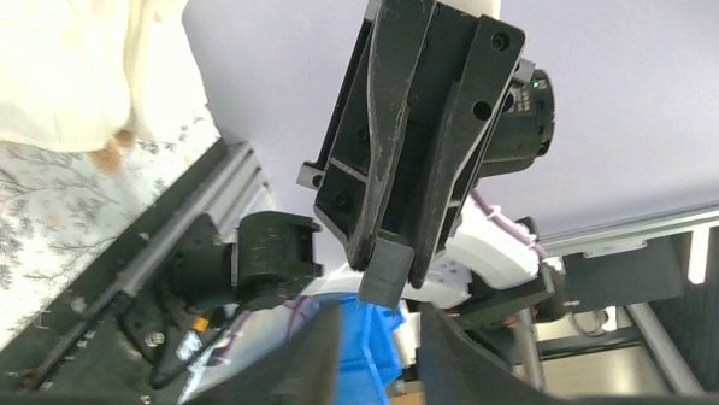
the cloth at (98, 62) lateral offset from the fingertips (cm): left 24
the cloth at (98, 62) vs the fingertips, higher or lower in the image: higher
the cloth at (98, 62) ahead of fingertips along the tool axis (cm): 30
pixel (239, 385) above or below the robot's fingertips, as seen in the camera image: below
